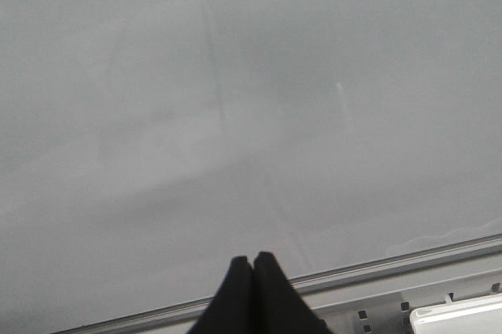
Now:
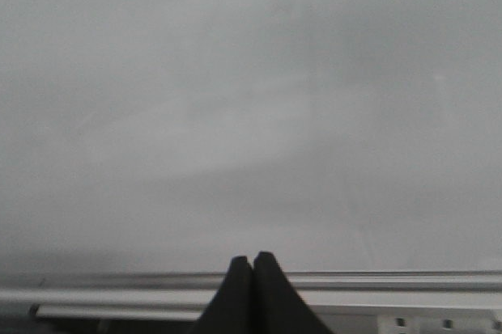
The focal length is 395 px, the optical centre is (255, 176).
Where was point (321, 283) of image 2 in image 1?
hidden
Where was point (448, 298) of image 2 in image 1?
[363, 287]
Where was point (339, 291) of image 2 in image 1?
hidden
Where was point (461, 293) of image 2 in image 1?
[373, 281]
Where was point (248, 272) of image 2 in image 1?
on the gripper
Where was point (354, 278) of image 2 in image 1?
hidden
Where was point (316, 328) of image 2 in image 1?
on the gripper
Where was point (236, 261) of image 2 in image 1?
on the gripper
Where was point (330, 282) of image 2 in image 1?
hidden
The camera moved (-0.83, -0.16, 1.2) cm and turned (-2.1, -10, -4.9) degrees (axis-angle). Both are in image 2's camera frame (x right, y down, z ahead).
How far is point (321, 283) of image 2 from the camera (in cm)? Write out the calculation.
In image 1: hidden, so can't triangulate
Depth ~ 32.9 cm
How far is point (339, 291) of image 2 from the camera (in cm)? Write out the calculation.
In image 1: hidden, so can't triangulate
Depth ~ 32.9 cm
